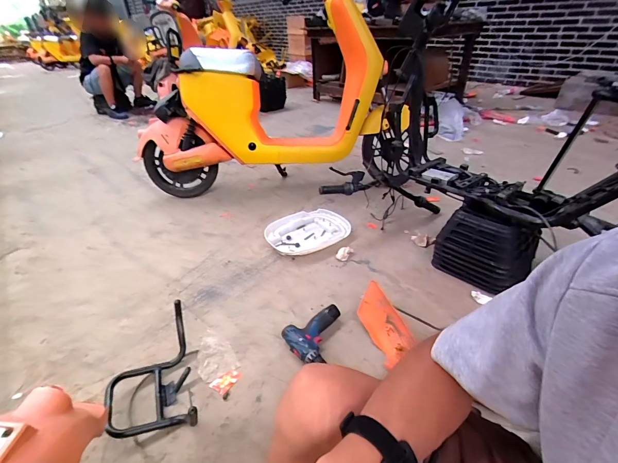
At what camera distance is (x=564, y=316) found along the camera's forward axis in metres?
0.23

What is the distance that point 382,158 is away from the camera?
1618 millimetres

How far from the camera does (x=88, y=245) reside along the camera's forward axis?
1343 millimetres

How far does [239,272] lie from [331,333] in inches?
16.51

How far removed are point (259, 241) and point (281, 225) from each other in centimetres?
11.6

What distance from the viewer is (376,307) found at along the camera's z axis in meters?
0.97

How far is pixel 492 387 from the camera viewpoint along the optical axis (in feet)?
0.95

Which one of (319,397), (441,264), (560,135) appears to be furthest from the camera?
(560,135)

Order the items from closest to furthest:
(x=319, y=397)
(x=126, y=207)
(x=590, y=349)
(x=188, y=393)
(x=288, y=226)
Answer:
1. (x=590, y=349)
2. (x=319, y=397)
3. (x=188, y=393)
4. (x=288, y=226)
5. (x=126, y=207)

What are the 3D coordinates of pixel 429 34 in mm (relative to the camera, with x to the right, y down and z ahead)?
(400, -653, 1055)

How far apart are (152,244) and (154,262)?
0.13m

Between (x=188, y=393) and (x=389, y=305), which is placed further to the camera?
(x=389, y=305)

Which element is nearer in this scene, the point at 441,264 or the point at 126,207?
the point at 441,264

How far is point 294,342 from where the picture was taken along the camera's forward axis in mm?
860

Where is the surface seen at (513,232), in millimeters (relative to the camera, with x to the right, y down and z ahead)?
(619, 4, 963)

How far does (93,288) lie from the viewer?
44.20 inches

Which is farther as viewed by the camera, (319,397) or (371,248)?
(371,248)

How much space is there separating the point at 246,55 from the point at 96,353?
49.28 inches

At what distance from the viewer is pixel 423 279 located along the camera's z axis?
1.12 metres

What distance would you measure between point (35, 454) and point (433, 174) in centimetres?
115.7

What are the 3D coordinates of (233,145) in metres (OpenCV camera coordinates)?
(-0.356, -0.407, 1.503)

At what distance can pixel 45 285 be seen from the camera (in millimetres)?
1154

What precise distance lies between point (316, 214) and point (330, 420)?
112.2 cm
